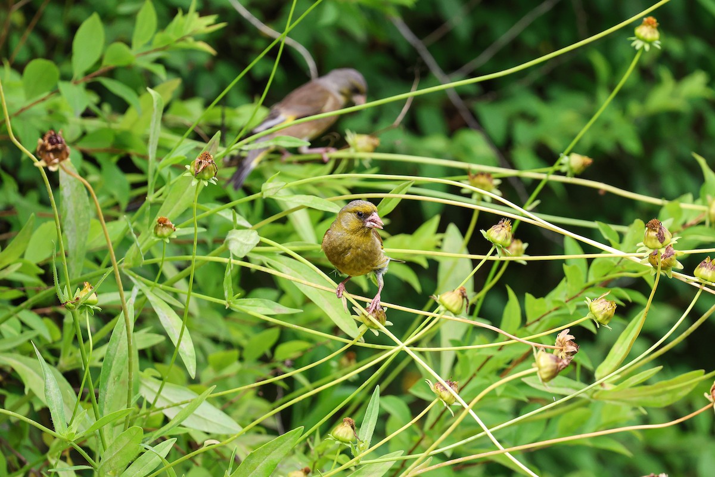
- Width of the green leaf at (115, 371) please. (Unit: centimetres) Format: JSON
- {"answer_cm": 2.0}
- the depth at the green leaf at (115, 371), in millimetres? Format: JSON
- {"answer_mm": 875}
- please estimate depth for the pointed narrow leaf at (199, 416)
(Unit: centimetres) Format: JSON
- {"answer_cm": 92.8}
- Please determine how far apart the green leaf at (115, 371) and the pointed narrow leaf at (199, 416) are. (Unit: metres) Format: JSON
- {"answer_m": 0.089}
